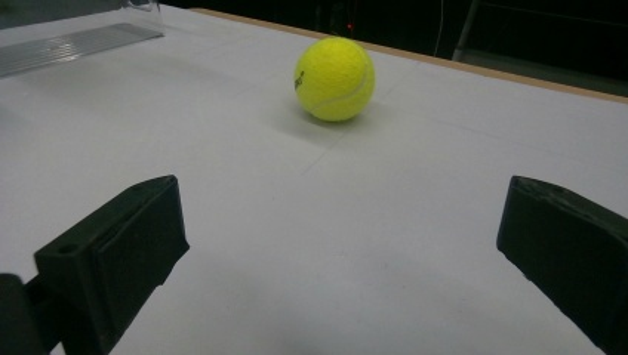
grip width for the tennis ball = 6.0 cm
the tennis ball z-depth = 23.3 cm
